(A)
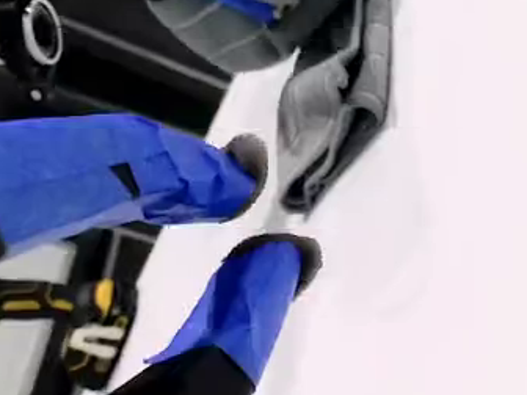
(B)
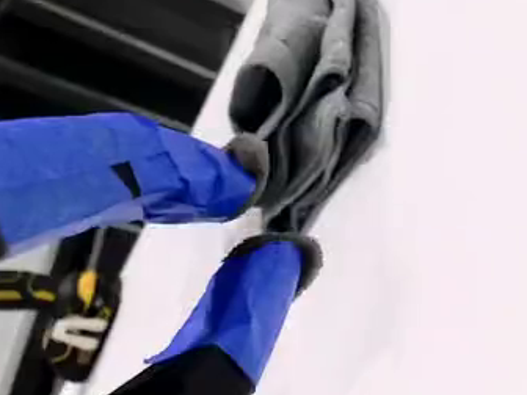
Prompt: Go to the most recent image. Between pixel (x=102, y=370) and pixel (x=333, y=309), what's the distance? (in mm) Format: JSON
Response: {"value_mm": 583}

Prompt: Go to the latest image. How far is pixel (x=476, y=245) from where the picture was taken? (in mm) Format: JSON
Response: {"value_mm": 215}

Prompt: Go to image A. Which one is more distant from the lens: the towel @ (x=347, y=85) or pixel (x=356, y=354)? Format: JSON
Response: {"value": "towel @ (x=347, y=85)"}

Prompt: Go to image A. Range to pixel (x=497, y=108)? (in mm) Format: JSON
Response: {"value_mm": 237}

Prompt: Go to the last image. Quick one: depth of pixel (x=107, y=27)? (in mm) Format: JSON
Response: {"value_mm": 2521}

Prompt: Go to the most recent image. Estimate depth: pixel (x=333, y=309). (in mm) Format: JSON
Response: {"value_mm": 290}

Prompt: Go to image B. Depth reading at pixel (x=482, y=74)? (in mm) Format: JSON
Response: {"value_mm": 247}

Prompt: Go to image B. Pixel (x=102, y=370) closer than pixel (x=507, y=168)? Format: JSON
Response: {"value": false}

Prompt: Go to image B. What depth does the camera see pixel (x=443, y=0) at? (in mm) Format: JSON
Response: {"value_mm": 305}

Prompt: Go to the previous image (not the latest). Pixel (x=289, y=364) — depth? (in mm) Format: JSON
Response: {"value_mm": 330}

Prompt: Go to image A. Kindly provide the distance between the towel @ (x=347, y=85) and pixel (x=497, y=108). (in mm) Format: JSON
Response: {"value_mm": 134}

